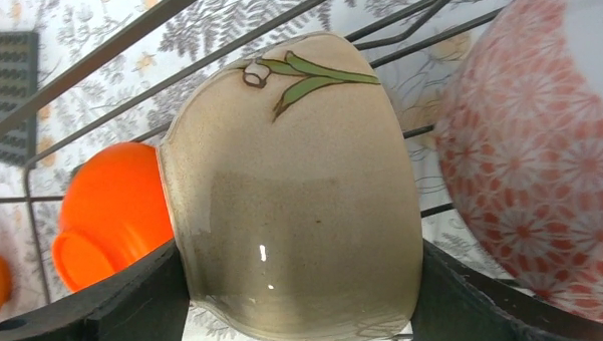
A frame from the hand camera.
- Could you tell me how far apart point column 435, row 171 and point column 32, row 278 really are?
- 0.413 metres
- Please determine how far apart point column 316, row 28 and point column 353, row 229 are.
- 0.172 metres
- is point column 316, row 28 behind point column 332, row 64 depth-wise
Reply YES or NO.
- YES
